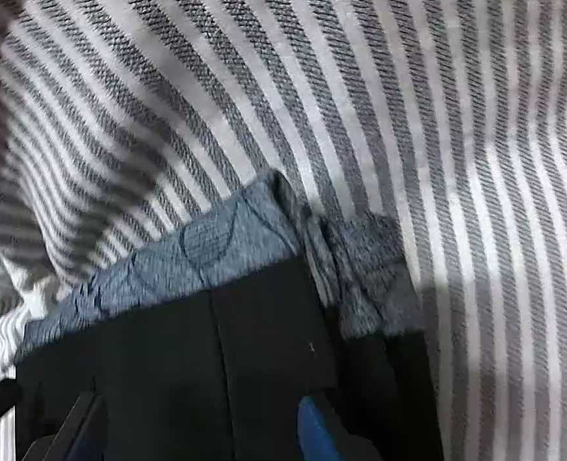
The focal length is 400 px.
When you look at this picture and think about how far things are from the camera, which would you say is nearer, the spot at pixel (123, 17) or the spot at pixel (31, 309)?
spot at pixel (123, 17)
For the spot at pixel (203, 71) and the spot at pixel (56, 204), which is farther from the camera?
spot at pixel (56, 204)
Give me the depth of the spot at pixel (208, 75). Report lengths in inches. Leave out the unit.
6.0
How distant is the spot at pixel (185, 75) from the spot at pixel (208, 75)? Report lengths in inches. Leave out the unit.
0.4
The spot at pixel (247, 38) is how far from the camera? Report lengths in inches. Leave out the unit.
5.5
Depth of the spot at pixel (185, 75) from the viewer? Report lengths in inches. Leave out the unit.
6.0
